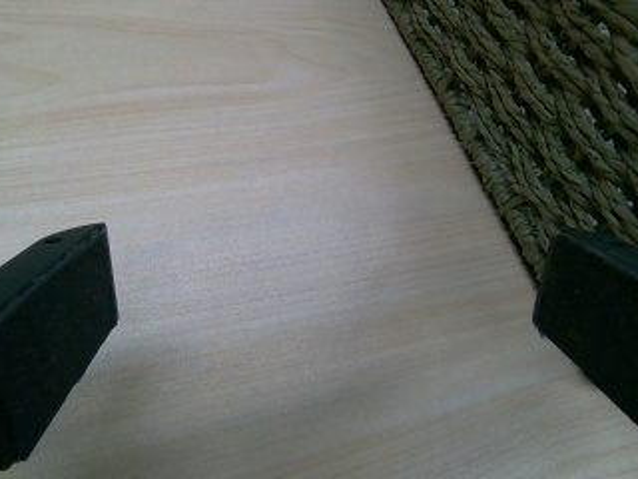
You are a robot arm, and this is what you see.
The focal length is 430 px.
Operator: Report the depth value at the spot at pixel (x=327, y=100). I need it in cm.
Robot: around 16 cm
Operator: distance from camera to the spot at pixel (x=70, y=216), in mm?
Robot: around 119 mm
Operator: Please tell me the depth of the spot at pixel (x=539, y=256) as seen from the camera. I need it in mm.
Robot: around 142 mm
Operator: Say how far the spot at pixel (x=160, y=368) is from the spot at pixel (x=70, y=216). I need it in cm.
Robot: around 5 cm
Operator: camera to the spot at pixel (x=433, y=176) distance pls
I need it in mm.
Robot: around 158 mm
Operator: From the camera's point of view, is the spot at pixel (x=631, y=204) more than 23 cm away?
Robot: no
